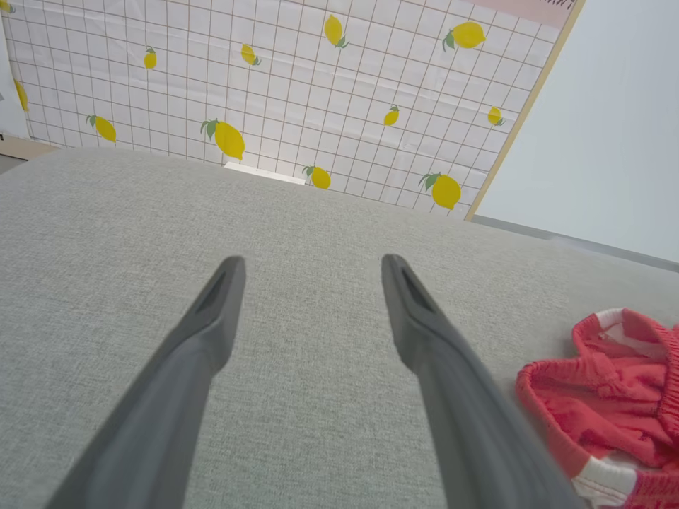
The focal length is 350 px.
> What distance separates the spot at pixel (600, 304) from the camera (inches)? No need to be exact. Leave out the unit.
14
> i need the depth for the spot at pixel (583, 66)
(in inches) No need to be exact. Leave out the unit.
37
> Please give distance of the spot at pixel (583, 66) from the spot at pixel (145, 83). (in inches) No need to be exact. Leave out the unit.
45
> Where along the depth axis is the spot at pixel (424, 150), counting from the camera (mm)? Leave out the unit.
895
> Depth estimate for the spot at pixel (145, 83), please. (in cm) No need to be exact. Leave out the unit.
79
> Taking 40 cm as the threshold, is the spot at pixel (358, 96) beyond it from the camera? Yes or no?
yes
